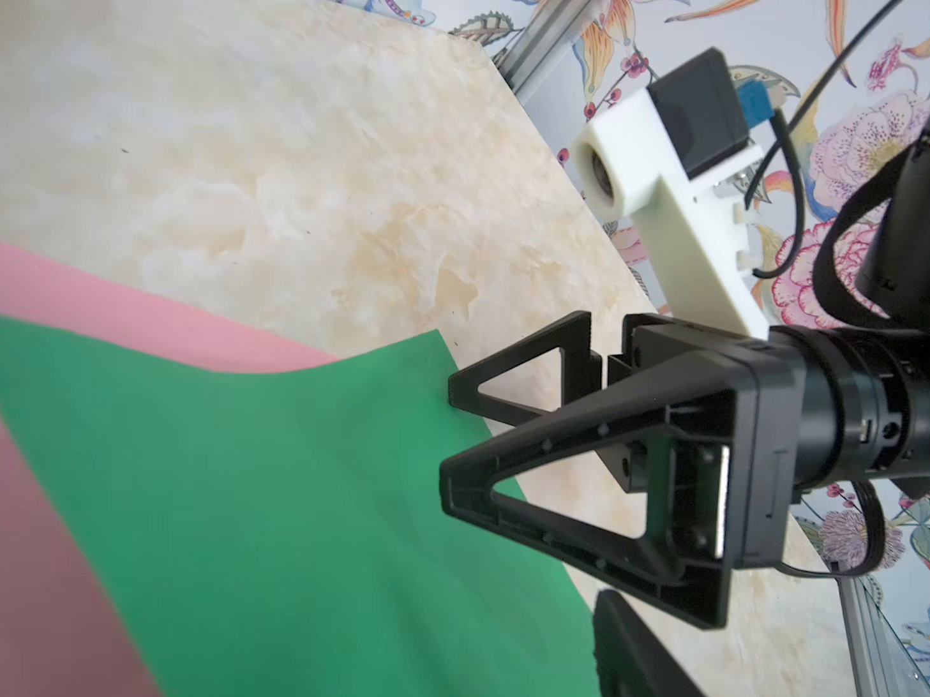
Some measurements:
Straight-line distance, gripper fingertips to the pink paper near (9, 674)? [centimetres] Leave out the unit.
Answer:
10.3
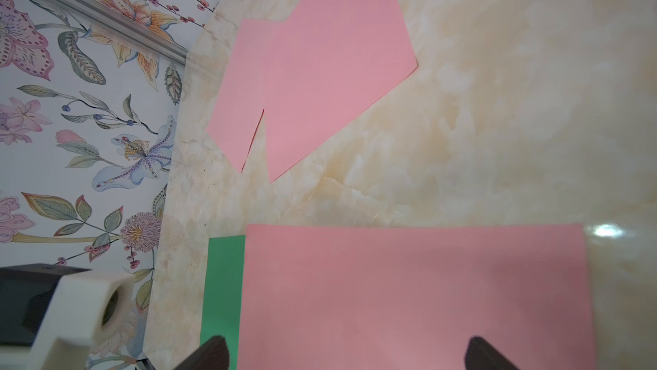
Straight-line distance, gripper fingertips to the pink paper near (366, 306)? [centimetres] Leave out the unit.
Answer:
7.5
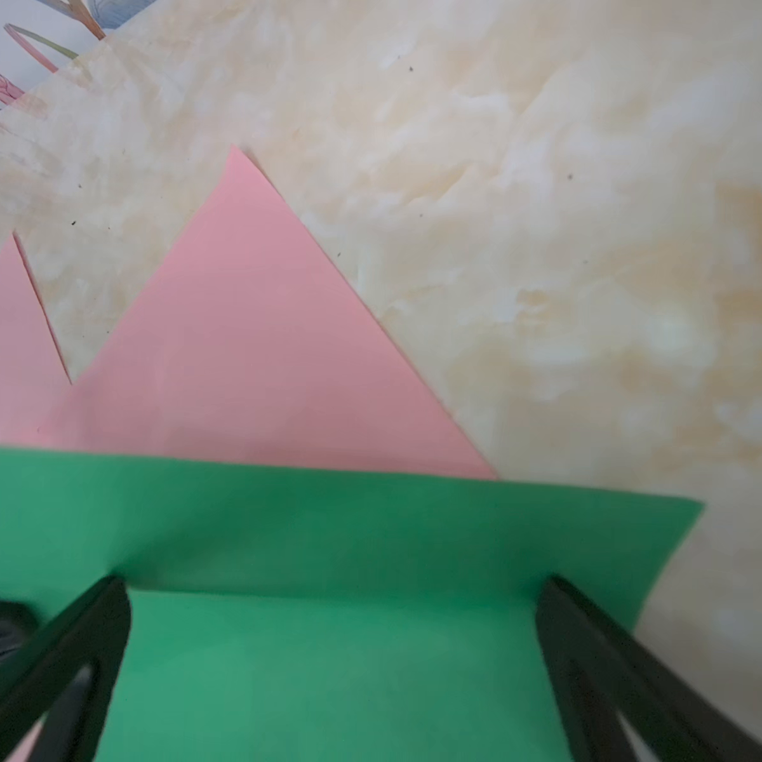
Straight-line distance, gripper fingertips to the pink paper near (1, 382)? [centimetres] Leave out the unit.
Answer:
30.2
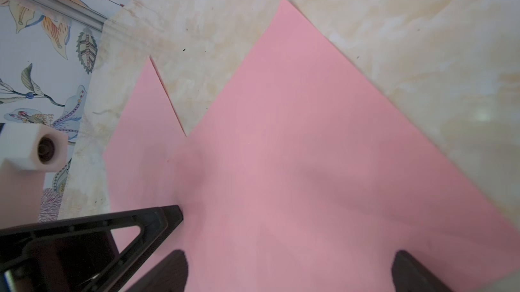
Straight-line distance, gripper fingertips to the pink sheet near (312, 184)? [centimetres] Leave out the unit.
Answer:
4.5
